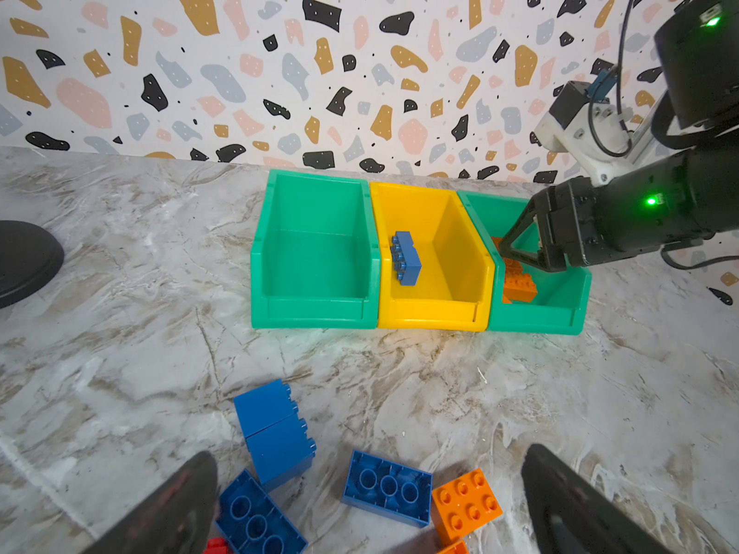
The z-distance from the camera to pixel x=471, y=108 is 0.574 m.
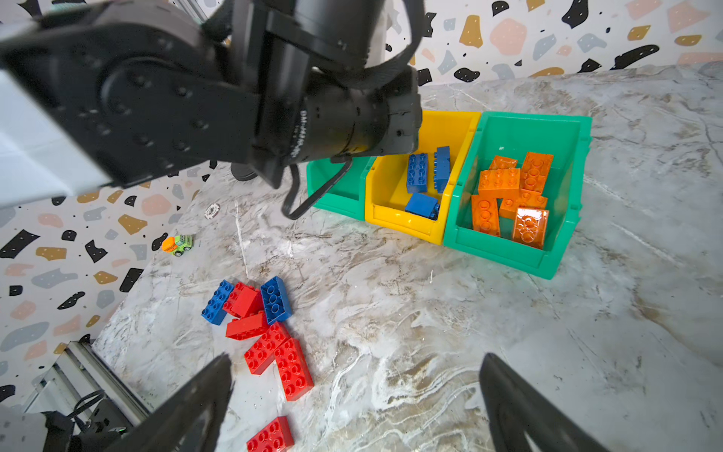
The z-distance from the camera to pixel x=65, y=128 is 0.098 m.
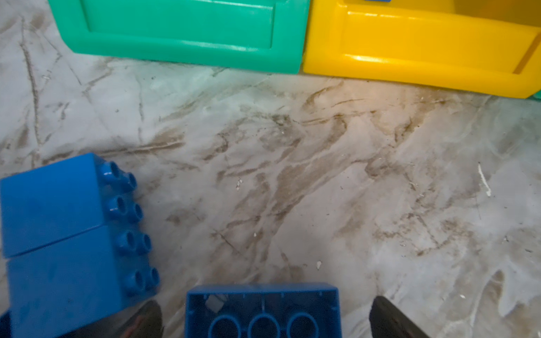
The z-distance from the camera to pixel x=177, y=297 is 0.109 m.
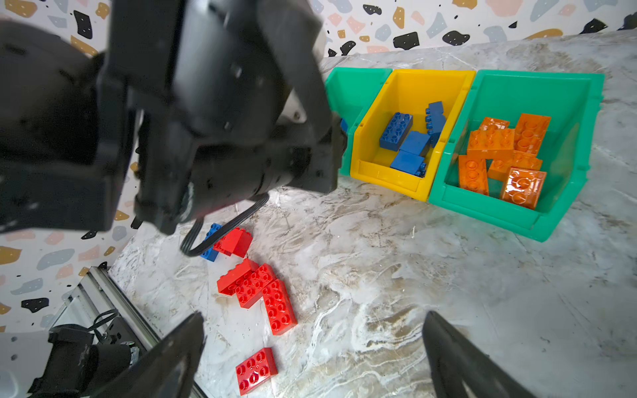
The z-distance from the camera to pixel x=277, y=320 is 0.311 m.
